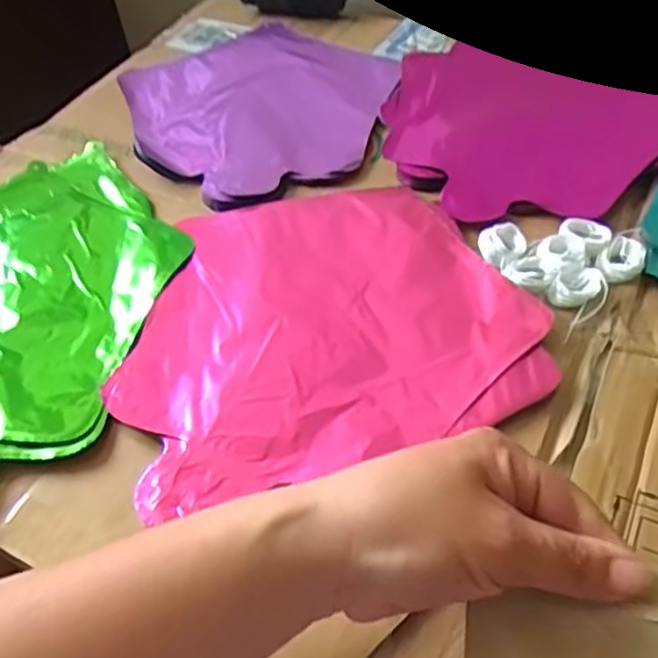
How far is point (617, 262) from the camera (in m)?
0.422
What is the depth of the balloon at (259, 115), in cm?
58.5
